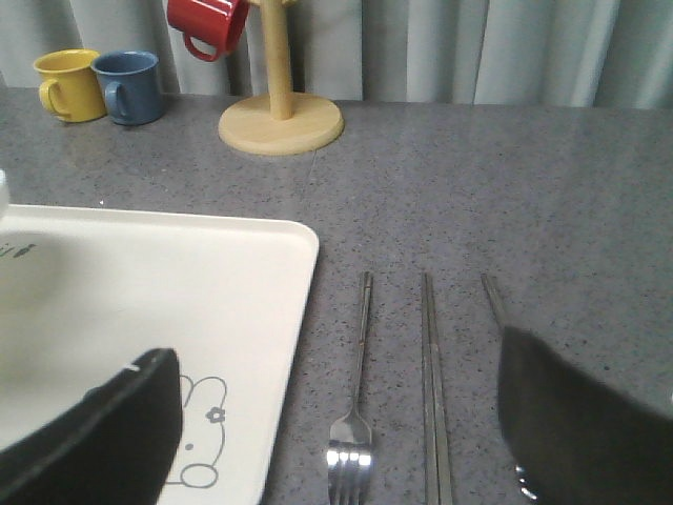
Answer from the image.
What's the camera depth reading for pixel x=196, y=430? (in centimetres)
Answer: 30.8
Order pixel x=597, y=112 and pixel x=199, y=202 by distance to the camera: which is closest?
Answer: pixel x=199, y=202
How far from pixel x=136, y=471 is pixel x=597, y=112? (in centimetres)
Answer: 68.1
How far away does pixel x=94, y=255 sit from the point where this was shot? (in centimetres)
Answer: 42.8
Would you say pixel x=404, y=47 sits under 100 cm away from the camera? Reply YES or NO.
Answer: YES
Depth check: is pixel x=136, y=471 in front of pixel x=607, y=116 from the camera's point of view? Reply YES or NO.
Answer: YES
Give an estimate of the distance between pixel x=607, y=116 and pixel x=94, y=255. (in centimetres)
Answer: 58.6
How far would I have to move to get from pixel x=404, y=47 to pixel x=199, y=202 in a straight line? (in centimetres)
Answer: 33.9
